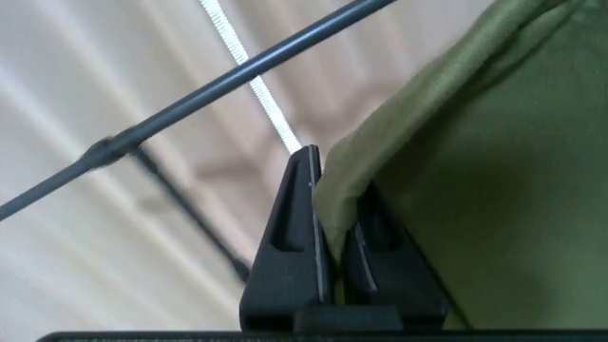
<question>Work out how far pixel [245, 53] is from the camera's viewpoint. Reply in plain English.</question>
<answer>57.2 centimeters or so.</answer>
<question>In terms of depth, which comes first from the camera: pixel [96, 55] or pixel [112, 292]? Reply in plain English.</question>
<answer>Pixel [96, 55] sits closer.</answer>
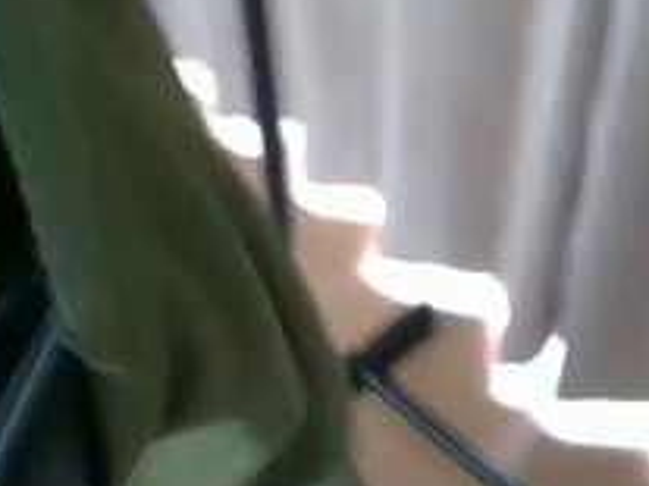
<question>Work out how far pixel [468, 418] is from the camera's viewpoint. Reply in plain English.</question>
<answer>107.8 centimeters or so.</answer>
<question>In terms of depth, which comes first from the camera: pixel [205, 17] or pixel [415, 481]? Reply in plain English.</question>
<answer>Pixel [415, 481] sits closer.</answer>
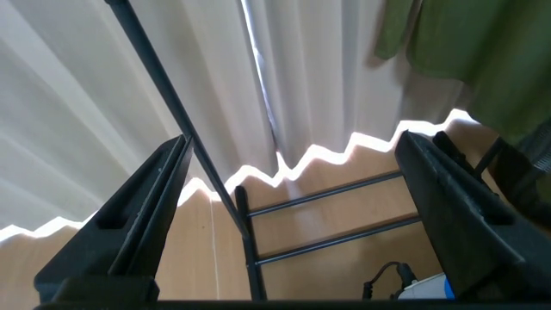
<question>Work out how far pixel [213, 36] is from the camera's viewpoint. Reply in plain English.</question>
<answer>62.5 centimeters or so.</answer>
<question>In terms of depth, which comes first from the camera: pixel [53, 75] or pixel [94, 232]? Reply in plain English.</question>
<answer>Pixel [94, 232] sits closer.</answer>
